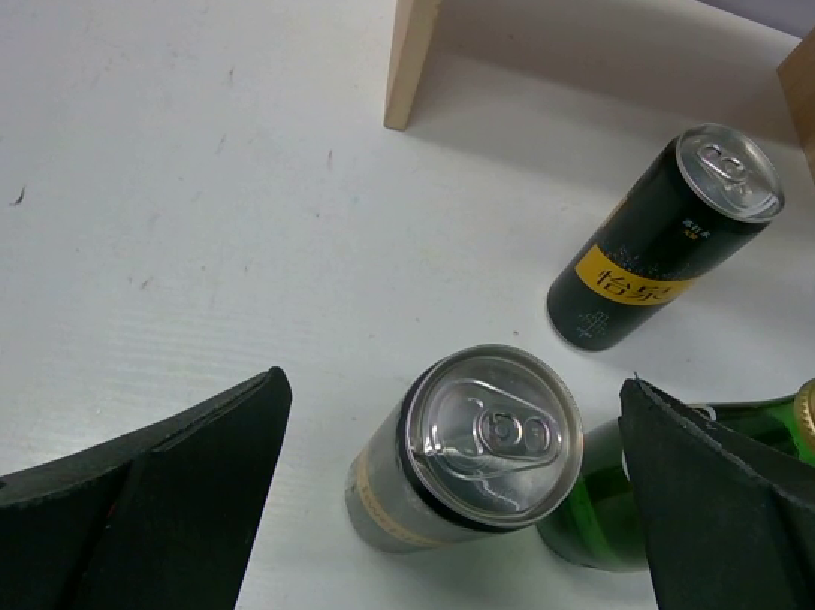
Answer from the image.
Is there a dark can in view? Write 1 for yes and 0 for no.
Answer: 1
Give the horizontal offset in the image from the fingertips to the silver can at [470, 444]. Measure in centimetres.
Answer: 0.5 cm to the right, more or less.
